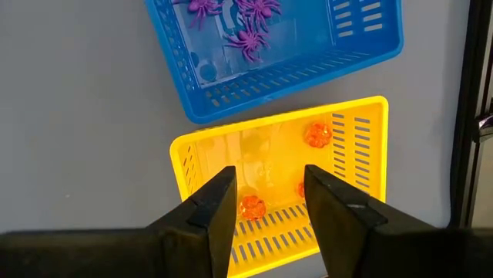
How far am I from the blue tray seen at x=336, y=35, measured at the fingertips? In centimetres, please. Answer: 15.8 cm
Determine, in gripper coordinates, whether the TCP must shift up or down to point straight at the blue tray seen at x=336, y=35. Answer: up
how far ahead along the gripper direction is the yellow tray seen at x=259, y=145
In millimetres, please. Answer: 104 mm
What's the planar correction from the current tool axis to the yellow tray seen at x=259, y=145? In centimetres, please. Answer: right: 0.2 cm, then down: 2.6 cm
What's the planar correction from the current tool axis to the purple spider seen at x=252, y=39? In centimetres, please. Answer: left: 0.4 cm, then up: 5.9 cm
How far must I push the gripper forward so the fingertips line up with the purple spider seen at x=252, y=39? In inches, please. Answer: 4.3 in
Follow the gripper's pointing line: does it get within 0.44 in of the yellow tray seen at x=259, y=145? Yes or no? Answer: no
